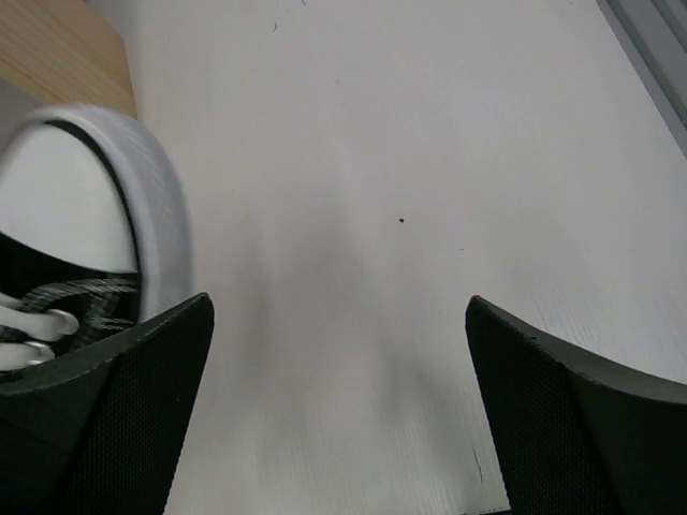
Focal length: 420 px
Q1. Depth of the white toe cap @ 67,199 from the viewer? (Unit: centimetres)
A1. 18 cm or so.

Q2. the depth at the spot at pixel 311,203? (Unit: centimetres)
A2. Maybe 39 cm.

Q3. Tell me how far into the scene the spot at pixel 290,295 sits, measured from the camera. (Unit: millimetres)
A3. About 372 mm.

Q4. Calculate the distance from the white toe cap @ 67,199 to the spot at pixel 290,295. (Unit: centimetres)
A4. Somewhere around 21 cm.

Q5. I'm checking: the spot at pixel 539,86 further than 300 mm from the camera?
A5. Yes.

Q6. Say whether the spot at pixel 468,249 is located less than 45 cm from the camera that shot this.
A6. Yes.

